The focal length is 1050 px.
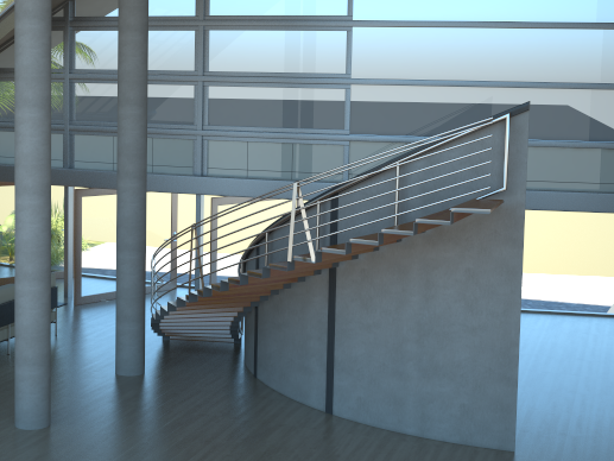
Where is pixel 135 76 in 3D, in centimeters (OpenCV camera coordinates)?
(-214, -193, 1307)

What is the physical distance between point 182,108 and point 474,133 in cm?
745

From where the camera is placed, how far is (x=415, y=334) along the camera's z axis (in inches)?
450

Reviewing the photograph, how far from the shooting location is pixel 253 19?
54.7 ft

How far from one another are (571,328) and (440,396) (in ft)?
20.9

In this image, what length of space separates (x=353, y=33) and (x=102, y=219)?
212 inches

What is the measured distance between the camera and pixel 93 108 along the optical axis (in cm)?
1782

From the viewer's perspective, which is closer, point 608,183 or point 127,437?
point 127,437

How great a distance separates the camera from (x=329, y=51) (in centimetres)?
1645

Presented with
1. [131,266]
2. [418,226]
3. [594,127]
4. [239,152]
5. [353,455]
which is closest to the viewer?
[418,226]

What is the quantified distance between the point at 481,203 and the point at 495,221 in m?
0.74

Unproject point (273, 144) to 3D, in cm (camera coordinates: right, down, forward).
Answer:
(-53, -138, 1684)

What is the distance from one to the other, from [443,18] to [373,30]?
42.7 inches

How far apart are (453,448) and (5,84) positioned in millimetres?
11186

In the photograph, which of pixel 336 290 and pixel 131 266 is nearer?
pixel 336 290

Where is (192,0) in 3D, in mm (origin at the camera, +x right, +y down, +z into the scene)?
(-1855, -3740, 16946)

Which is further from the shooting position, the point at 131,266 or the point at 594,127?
the point at 594,127

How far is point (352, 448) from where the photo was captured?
11.1 m

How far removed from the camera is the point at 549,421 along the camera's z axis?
12.2m

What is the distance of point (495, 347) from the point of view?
11.1m

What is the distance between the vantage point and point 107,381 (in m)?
13.3

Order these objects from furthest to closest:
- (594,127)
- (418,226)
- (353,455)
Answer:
1. (594,127)
2. (353,455)
3. (418,226)

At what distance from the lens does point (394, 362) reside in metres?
11.6
